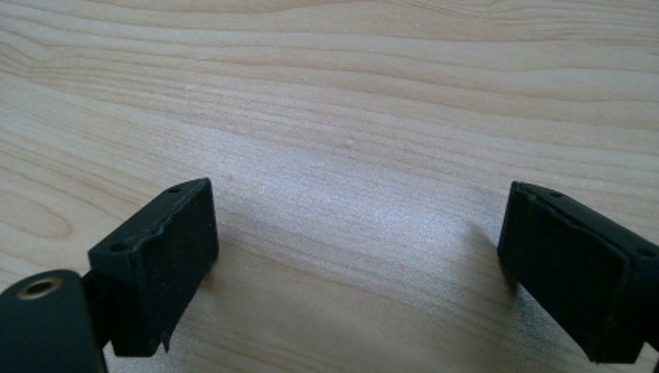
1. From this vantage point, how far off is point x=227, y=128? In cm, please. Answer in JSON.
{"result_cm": 12.0}
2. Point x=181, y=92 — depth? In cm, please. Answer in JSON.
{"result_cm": 12.7}
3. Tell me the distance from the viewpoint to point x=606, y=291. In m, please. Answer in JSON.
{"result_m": 0.060}
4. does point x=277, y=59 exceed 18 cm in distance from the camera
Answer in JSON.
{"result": false}
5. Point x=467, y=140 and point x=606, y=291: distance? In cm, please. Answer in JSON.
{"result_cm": 6.7}
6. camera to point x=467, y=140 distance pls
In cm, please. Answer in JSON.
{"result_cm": 11.7}
